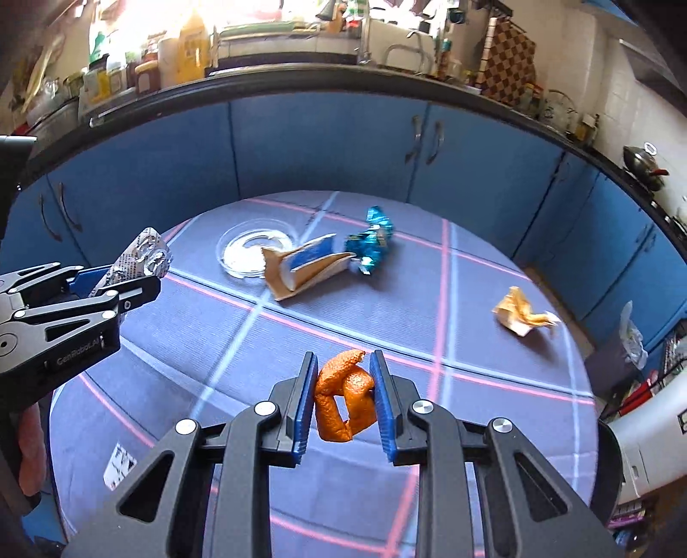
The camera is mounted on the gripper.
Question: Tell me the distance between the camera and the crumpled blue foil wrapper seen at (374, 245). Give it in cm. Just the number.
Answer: 24.7

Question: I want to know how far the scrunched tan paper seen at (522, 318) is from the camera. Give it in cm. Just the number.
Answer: 22.6

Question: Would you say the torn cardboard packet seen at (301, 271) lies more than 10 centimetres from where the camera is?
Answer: Yes

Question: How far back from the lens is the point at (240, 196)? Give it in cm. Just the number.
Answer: 43.4

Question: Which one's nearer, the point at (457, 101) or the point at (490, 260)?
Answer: point at (490, 260)

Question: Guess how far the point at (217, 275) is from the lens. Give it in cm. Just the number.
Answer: 24.8

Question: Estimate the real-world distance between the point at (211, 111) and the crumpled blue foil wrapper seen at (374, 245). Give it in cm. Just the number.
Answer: 33.1

